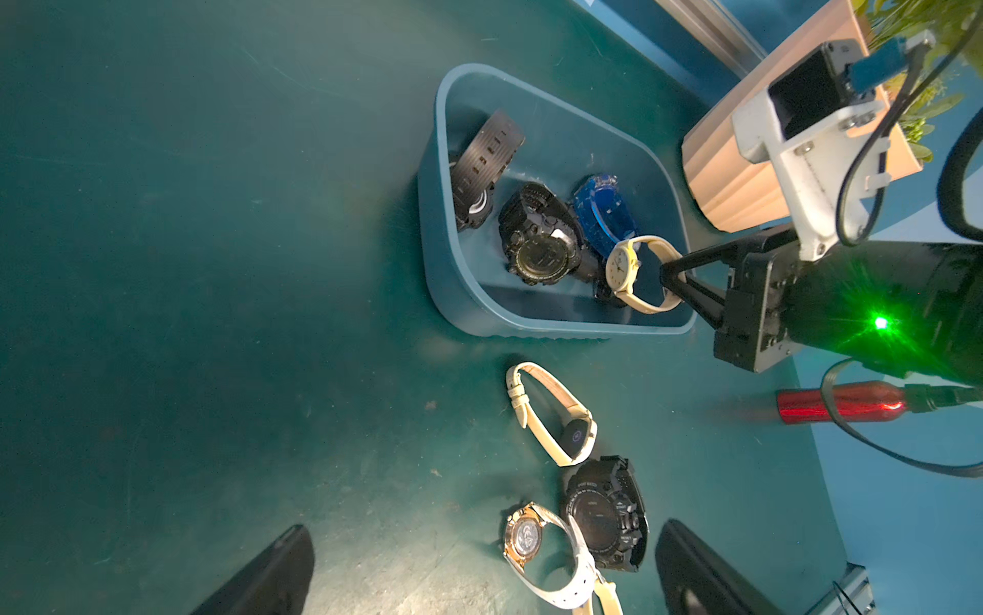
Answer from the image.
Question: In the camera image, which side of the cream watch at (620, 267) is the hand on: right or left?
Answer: left

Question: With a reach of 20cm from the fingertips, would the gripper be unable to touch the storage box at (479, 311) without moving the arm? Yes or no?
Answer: No

